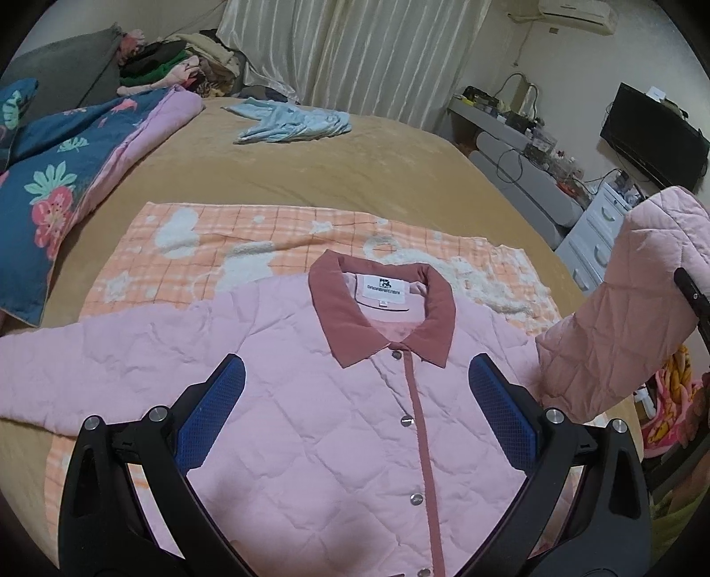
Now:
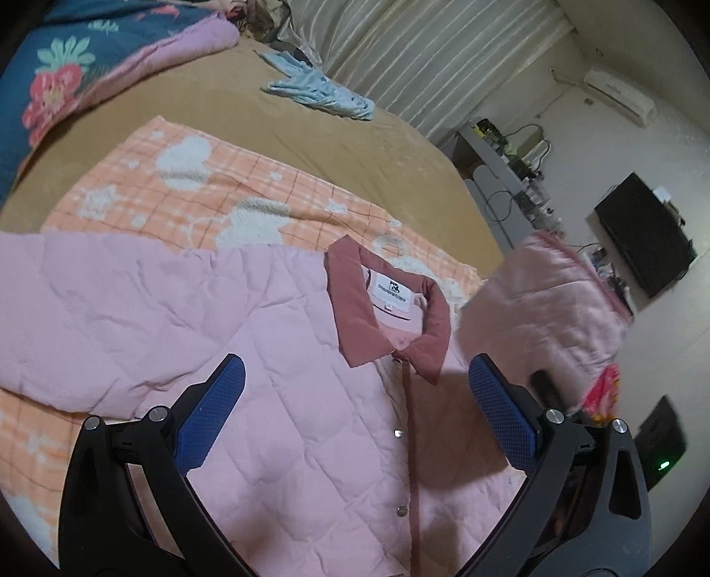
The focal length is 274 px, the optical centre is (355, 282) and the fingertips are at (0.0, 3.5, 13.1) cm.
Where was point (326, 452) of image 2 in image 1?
[325, 447]
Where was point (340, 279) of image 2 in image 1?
[321, 292]
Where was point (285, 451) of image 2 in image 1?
[284, 449]
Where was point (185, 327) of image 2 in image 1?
[192, 362]
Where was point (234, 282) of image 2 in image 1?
[227, 319]
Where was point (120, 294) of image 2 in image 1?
[141, 350]
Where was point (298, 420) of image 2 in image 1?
[295, 421]
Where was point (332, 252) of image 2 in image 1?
[313, 270]
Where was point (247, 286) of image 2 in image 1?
[239, 319]
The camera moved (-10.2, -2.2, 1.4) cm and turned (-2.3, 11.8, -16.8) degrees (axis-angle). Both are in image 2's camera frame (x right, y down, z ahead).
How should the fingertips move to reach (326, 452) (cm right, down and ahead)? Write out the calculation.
Match in image 1: (325, 447)
Lens distortion: too large to triangulate
Depth ≈ 22.3 cm
Right of the camera ≈ -2.7 cm
Down from the camera ≈ 16.0 cm
From the fingertips = (right, down, depth) − fingertips = (-2.7, 16.0, 22.3) − (0.0, 3.5, 13.1) = (-2.7, 12.5, 9.2) cm
Would the fingertips close on that exact spot? no
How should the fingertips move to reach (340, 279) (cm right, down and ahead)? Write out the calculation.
Match in image 1: (321, 292)
Lens distortion: small
Without the rotation = (321, 292) rotated by (2.3, -11.8, 16.8) degrees = (262, 262)
Parallax in x = 262 − 340 = -78 px
Pixels from centre = 262 − 355 = -93 px
Depth = (focal length × move right − pixels from centre × move ahead) ÷ parallax = (274 × (-10.2) − (-93) × 1.4) ÷ (-78) = (-2794.8 − (-130.2)) ÷ (-78) = -2664.6 ÷ (-78) = 34.2 cm
Right of the camera = (x − centre x) × depth ÷ focal length = (340 − 355) × 34.2 ÷ 274 = -1.9 cm
Down from the camera = (y − centre y) × depth ÷ focal length = (279 − 282) × 34.2 ÷ 274 = -0.4 cm
From the fingertips = (right, down, depth) − fingertips = (-1.9, -0.4, 34.2) − (0.0, 3.5, 13.1) = (-1.9, -3.9, 21.1) cm
Would the fingertips close on that exact spot? no
